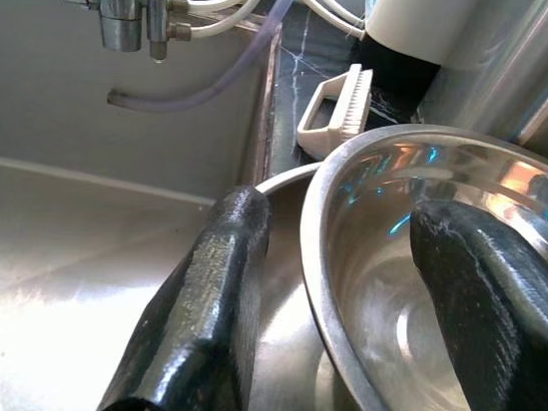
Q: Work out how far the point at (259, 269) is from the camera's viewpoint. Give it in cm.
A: 7.6
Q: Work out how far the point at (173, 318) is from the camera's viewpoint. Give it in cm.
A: 5.8
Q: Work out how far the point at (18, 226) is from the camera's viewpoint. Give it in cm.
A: 42.8
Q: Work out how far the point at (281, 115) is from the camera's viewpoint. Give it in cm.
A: 23.8
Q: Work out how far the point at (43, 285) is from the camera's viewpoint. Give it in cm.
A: 39.3
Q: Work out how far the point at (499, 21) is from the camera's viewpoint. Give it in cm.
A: 19.7
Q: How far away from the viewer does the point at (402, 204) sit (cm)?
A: 15.9
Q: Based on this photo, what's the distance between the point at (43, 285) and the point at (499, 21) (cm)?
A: 42.5
